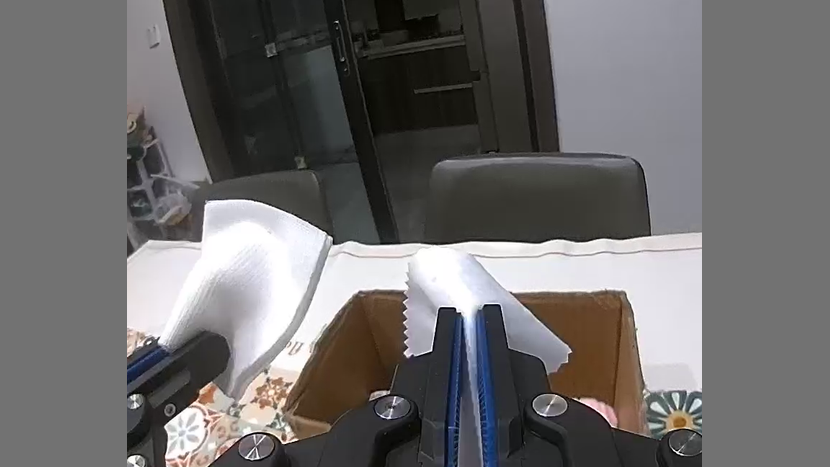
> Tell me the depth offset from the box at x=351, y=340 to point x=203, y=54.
1.35 m.
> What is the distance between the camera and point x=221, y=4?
1.58 m.
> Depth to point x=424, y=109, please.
3.40 m.
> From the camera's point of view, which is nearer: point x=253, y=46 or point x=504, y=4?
Point x=504, y=4.
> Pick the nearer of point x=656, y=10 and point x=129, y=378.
Point x=129, y=378.
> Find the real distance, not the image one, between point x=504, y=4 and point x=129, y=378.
1.48 m.
